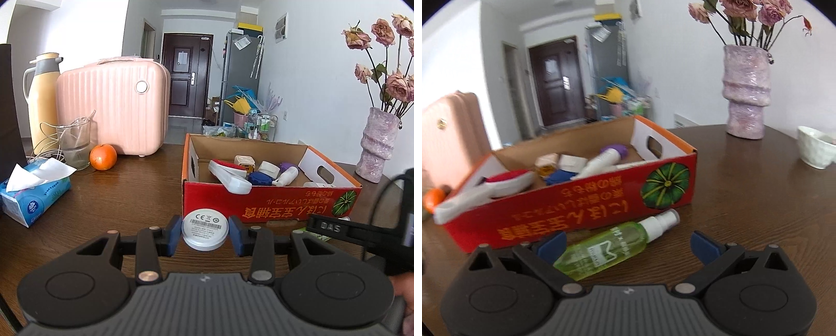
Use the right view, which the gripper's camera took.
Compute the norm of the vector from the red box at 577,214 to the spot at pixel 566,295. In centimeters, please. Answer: 14.7 cm.
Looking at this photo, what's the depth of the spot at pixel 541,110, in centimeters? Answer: 399.1 cm.
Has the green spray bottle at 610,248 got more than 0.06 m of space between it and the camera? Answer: Yes.
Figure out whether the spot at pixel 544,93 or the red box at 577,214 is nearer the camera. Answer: The red box at 577,214.
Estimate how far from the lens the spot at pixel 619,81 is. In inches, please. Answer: 86.9 in.
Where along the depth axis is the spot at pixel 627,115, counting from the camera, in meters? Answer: 2.021 m.
